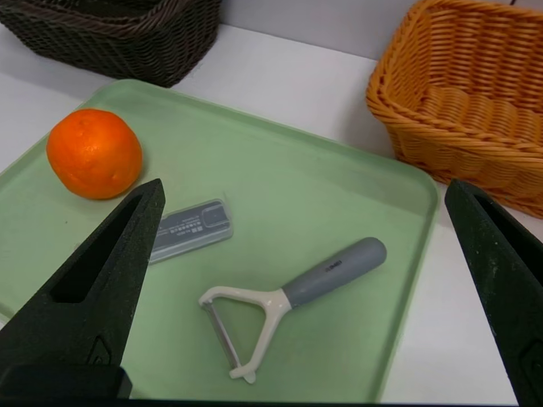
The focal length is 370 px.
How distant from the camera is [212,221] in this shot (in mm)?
305

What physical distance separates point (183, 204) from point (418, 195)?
8.27 inches

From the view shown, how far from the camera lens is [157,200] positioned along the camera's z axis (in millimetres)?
115

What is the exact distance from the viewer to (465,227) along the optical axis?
107 mm

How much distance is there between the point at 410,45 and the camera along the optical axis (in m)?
0.34

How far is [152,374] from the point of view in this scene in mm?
250

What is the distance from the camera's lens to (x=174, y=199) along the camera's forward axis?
338 mm

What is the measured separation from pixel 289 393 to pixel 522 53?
37.4 cm

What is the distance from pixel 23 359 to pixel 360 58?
47.4 cm

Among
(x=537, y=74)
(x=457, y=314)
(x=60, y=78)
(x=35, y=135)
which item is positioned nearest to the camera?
(x=457, y=314)

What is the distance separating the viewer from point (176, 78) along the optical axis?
1.429 ft

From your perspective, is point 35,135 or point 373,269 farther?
point 35,135

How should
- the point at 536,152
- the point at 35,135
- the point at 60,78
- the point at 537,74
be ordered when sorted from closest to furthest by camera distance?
the point at 536,152, the point at 537,74, the point at 35,135, the point at 60,78

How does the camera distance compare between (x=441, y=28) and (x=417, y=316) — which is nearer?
(x=417, y=316)

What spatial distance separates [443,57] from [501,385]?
31.2 centimetres

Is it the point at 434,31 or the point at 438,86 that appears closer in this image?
the point at 434,31

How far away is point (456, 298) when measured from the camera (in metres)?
0.27

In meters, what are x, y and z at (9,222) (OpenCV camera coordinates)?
(-0.237, 0.017, 0.331)

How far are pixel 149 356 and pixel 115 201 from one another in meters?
0.15

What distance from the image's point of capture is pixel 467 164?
11.43 inches

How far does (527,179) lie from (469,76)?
0.17 meters

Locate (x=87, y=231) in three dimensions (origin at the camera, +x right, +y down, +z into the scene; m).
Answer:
(-0.161, 0.025, 0.322)

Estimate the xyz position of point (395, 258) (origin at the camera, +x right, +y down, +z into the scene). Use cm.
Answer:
(9.8, 4.4, 29.3)
